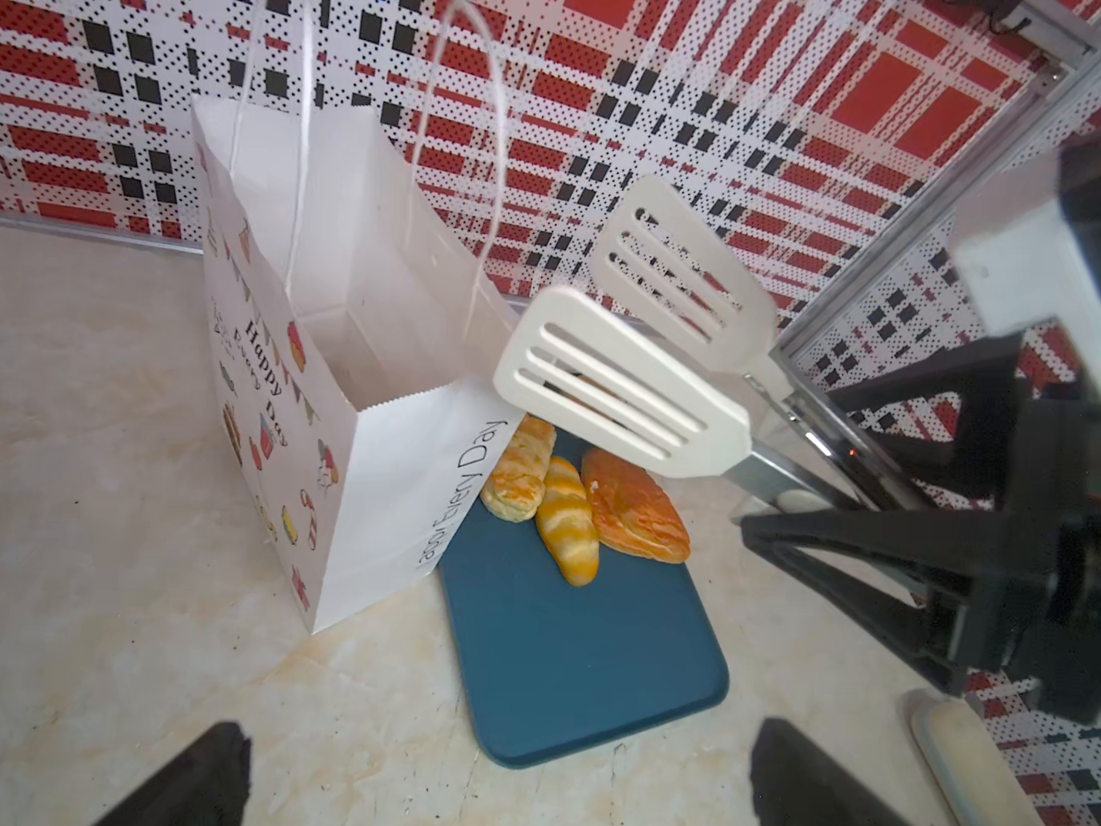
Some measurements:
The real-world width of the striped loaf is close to 5.5 centimetres.
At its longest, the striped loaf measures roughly 12.1 centimetres.
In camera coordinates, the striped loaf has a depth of 50.4 centimetres.
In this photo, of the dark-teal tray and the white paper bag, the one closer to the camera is the white paper bag.
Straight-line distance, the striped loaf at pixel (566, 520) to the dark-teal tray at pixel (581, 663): 12.3 centimetres.
